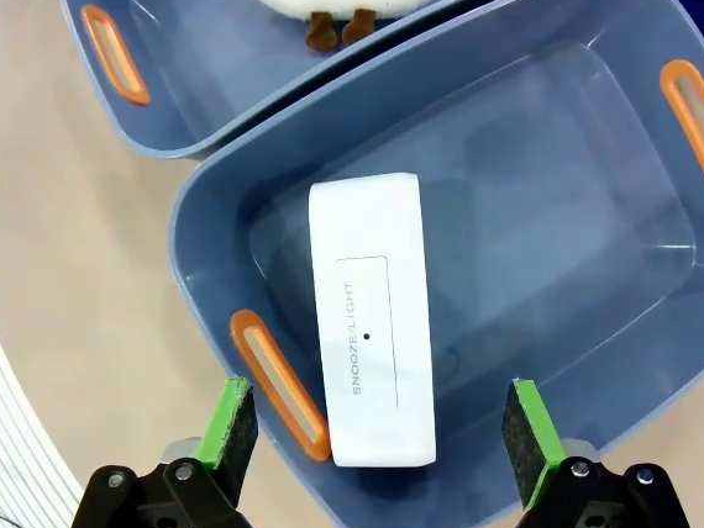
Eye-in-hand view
What's the distance to point (111, 437) from the camera position?
~28.5cm.
What's the 3D distance the white clock at (373, 342) to point (100, 297)?
~21.2cm.
I'm checking: point (206, 209) further than 10cm from the camera? Write 1 for yes and 0 for no.
1
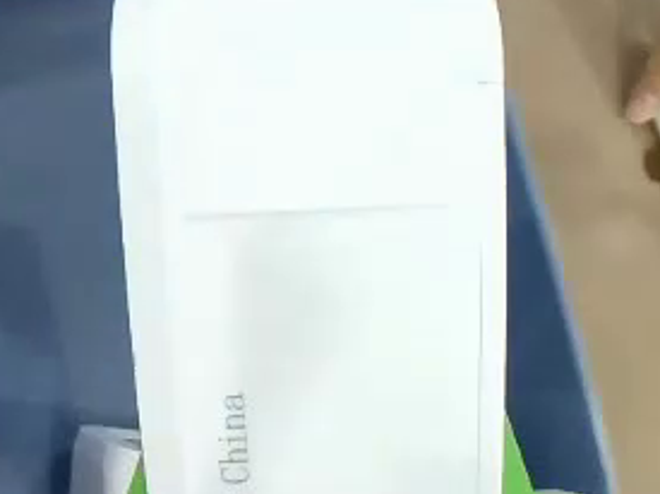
What's the distance to point (488, 99) from the camera position?
~9.6cm.
What's the 3D distance point (488, 99) to point (310, 185)?
~2.2cm.
I'm checking: point (310, 185) further than 4cm from the camera? Write 1 for yes and 0 for no.
1
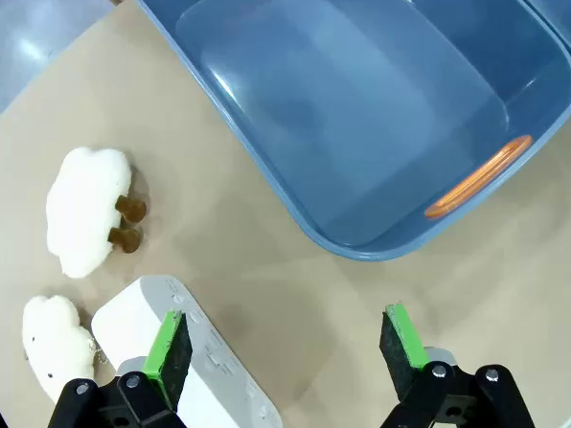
What's the distance to point (464, 315) from the camera position?
~22.6cm.
What's the 3D distance the tan table at (297, 277) to point (521, 279)?
~17.6cm.
I'm checking: the tan table at (297, 277) further than 18cm from the camera? Write 1 for yes and 0 for no.
1
